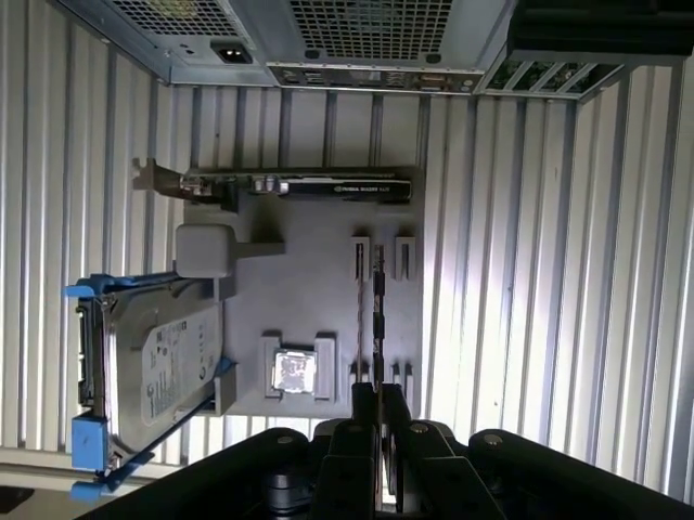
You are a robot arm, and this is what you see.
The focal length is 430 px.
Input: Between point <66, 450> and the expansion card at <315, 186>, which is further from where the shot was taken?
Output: point <66, 450>
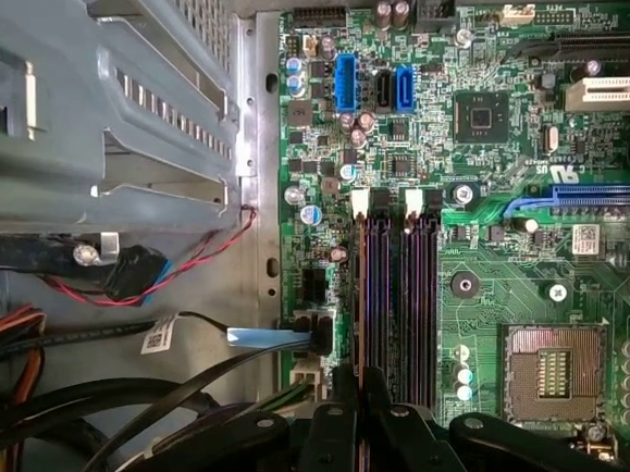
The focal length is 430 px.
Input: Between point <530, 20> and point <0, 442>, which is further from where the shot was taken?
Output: point <530, 20>
